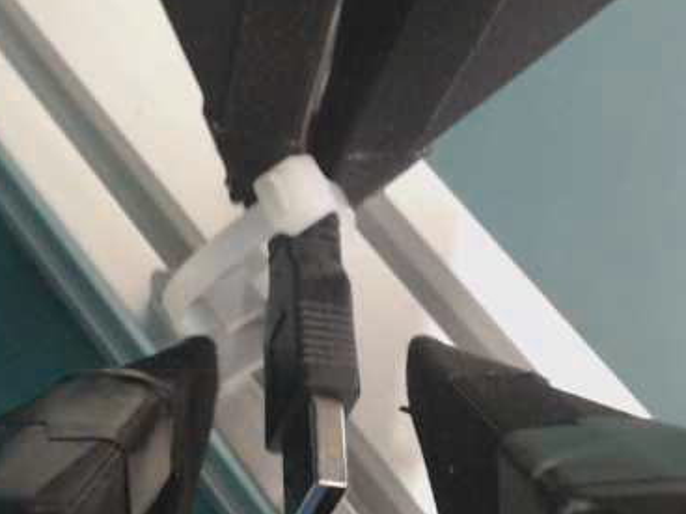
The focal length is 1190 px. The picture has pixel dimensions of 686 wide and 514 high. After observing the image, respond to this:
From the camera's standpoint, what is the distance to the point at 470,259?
18.7cm

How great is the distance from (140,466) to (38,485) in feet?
0.066

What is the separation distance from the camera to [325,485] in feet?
0.413

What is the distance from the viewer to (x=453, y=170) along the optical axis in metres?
0.239

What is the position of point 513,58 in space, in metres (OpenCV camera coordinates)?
(0.018, -0.021, 0.125)

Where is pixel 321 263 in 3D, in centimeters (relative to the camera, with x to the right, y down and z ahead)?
(-0.3, 0.1, 14.2)

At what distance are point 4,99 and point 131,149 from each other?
2.4cm

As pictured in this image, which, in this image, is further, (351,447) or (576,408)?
(351,447)

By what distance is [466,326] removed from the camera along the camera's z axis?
179mm

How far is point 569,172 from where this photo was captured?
0.796ft

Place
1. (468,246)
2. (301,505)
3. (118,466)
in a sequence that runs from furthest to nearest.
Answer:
(468,246)
(301,505)
(118,466)

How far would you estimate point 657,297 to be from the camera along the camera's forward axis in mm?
230

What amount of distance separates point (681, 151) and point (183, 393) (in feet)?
0.484

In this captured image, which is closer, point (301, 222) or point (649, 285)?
point (301, 222)

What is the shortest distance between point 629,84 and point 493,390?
0.142 metres

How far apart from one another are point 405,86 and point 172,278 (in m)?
0.064

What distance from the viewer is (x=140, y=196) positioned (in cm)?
19.1

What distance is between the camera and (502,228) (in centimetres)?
23.3

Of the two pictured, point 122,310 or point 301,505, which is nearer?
point 301,505

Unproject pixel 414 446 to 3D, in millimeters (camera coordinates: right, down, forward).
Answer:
(10, 27, 167)

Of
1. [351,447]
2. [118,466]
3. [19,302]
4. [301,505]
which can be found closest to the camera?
[118,466]

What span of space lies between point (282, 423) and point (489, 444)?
0.087 ft

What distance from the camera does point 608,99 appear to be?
253 mm
